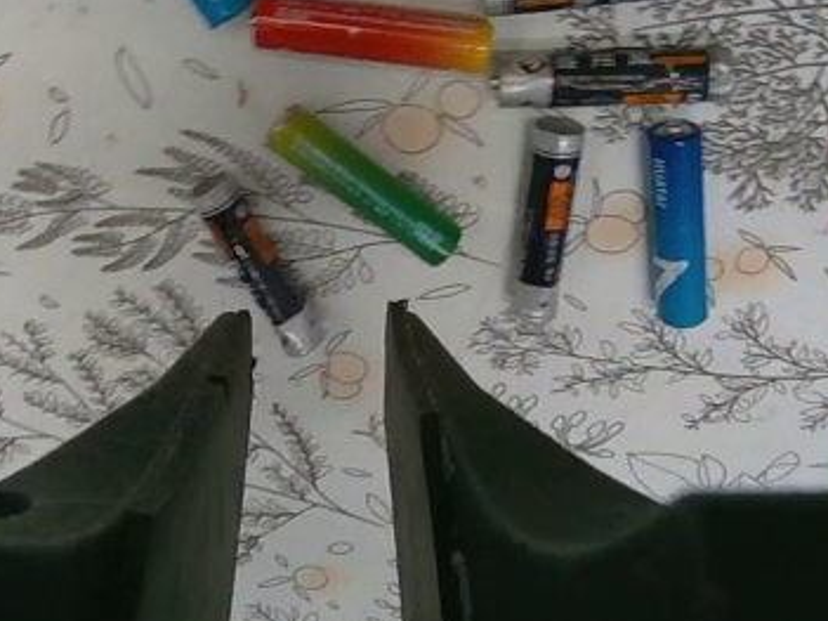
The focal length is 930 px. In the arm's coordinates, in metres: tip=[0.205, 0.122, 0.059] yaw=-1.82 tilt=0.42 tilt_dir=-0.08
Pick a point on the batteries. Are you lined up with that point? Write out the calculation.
Batteries: at (373, 31)
Going straight down, the gripper lands at: (338, 204)
Error right in the image ≈ 0.007 m
Error up in the image ≈ 0.039 m
Image right, in the arm's axes = (cos(yaw), sin(yaw)) = (cos(-1.82), sin(-1.82)) = (-0.247, -0.969)
Image up, in the arm's axes = (-sin(yaw), cos(yaw)) = (0.969, -0.247)
Move = error right × image right + error up × image up = 0.007 × (-0.247, -0.969) + 0.039 × (0.969, -0.247) = (0.036, -0.016) m
Target = tip + move = (0.205, 0.122) + (0.036, -0.016) = (0.241, 0.106) m
Distance to move = √(0.036² + (-0.016)²) = 0.039 m
Lined up (within 0.02 m)? 0.039 ≥ 0.02, so no
